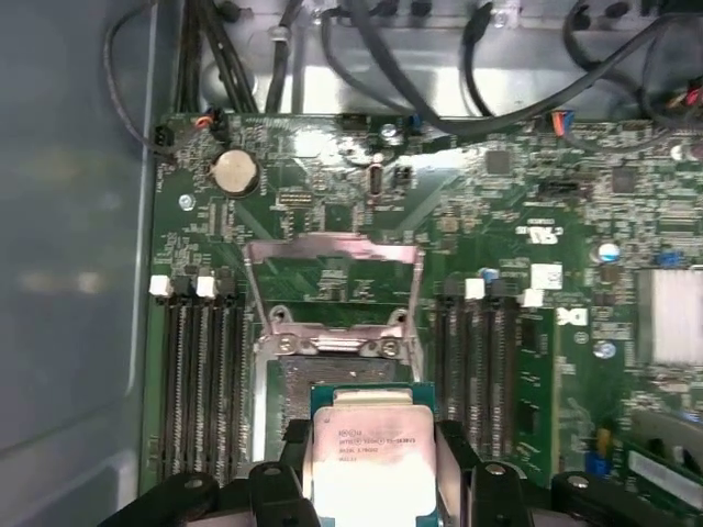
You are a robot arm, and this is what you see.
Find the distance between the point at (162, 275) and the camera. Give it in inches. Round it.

approximately 8 inches

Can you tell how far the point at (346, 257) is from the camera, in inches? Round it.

approximately 8 inches

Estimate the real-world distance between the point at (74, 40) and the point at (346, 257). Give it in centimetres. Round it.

approximately 13 centimetres

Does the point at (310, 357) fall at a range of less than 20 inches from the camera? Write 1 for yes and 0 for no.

1

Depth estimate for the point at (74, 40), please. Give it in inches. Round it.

approximately 6 inches

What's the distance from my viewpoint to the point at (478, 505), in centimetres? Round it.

approximately 9 centimetres

